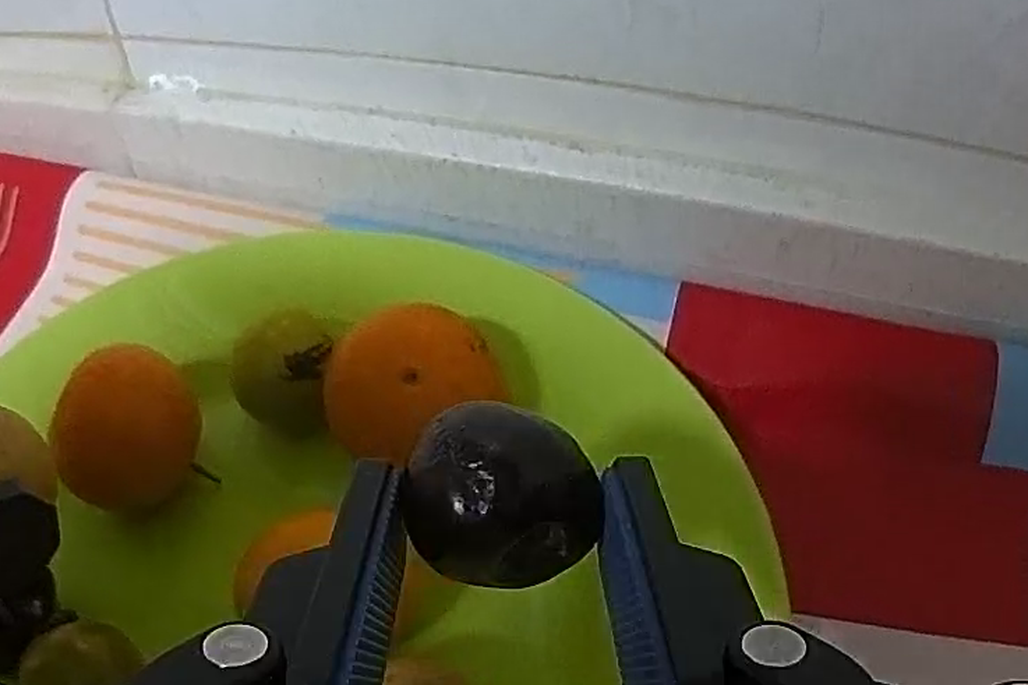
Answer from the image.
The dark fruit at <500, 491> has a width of 27 millimeters.
